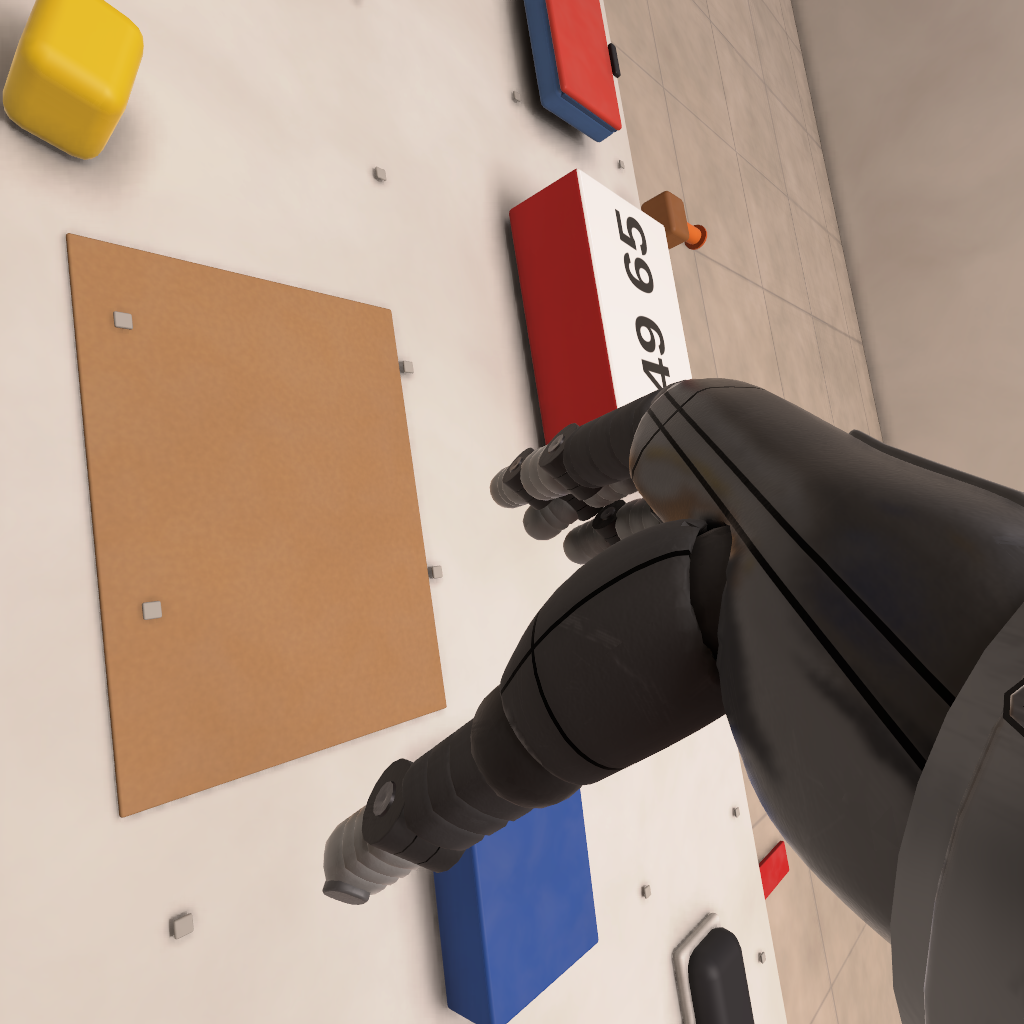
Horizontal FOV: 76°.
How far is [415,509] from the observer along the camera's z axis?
63.8cm

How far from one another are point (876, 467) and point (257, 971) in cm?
56.2

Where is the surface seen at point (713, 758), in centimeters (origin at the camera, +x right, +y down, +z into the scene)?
(30.1, 36.9, 97.5)

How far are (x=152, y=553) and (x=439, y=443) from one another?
0.303 m

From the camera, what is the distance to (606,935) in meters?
0.737

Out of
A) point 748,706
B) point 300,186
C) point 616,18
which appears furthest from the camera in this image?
point 616,18

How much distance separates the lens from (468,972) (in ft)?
1.803

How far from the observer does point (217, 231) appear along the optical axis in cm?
54.3

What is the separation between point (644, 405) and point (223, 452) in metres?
0.461

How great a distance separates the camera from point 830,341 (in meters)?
1.908

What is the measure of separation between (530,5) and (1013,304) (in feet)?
5.798

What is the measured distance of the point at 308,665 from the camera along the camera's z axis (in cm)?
52.9

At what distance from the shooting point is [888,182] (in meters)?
2.117

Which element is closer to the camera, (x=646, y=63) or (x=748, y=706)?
(x=748, y=706)

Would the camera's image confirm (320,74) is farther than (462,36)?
No

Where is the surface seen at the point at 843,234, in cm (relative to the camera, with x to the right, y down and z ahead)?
(112.5, -94.2, 221.3)

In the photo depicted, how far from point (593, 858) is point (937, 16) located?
2.609 m

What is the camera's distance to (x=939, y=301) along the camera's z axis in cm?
203.4

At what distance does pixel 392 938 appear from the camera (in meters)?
0.546

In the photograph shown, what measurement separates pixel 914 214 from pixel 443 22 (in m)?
1.886

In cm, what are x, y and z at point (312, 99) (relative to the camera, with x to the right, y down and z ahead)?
(-19.6, -40.5, 64.0)

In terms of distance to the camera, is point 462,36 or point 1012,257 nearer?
point 462,36

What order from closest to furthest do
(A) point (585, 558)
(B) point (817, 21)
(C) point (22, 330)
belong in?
(A) point (585, 558), (C) point (22, 330), (B) point (817, 21)
